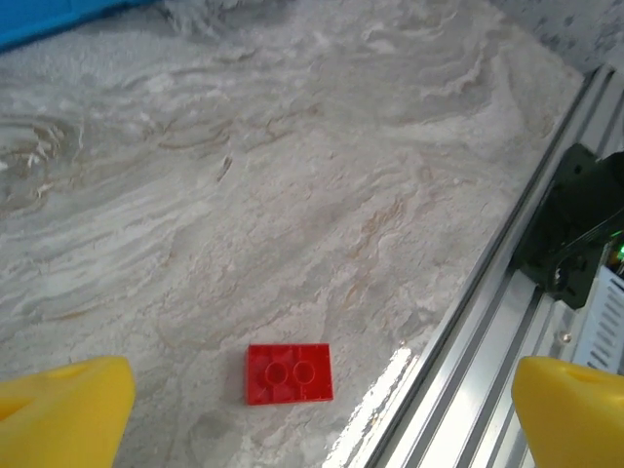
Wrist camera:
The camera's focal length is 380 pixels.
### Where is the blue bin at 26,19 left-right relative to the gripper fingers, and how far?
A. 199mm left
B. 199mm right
A.

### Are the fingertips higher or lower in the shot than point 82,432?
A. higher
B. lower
A.

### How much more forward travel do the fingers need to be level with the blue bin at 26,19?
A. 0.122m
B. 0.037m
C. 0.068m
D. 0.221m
D.

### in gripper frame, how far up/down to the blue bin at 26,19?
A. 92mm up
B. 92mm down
A.

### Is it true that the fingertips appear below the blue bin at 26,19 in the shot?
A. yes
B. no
A.

